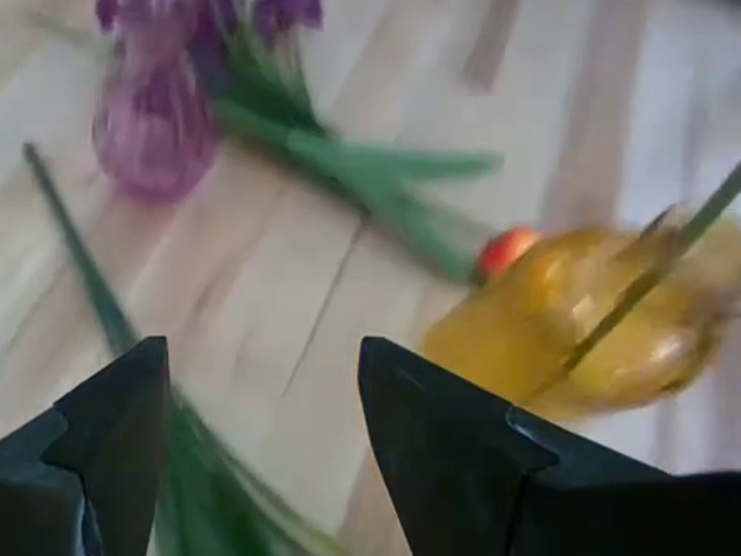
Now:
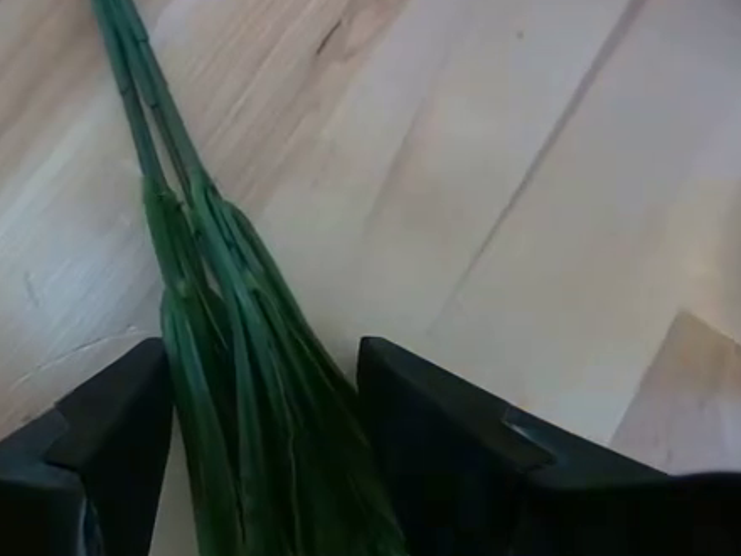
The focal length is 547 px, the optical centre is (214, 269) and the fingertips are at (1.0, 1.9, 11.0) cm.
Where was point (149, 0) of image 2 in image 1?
[119, 293]
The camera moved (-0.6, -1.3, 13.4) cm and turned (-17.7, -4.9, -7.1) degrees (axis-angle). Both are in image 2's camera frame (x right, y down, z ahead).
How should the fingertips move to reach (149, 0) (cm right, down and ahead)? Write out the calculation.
Match in image 1: (119, 293)
Lens distortion: small
Corrected for the turn = (119, 293) rotated by (17.7, 4.9, 7.1) degrees = (173, 112)
Shift in y = 112 - 0 = 112 px
Pixels from centre = 112 - 269 = -157 px
Depth = (focal length · move down - pixels from centre · move ahead) / shift = (547 · (-1.3) - (-157) · 13.4) / 112 = (-711.1 - (-2103.8)) / 112 = 1392.7 / 112 = 12.4 cm
Right of the camera = (x - centre x) · depth / focal length = (149 - 214) · 12.4 / 547 = -1.5 cm
Down from the camera = (y - centre y) · depth / focal length = (0 - 269) · 12.4 / 547 = -6.1 cm
Offset = (right, down, depth) - fingertips = (-1.5, -6.1, 12.4) - (1.0, 1.9, 11.0) = (-2.5, -8.0, 1.4) cm
Would closing now pinch that exact spot? no
